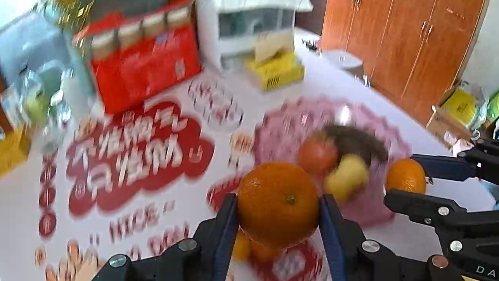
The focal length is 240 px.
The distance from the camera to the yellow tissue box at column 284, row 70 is 0.574 m.
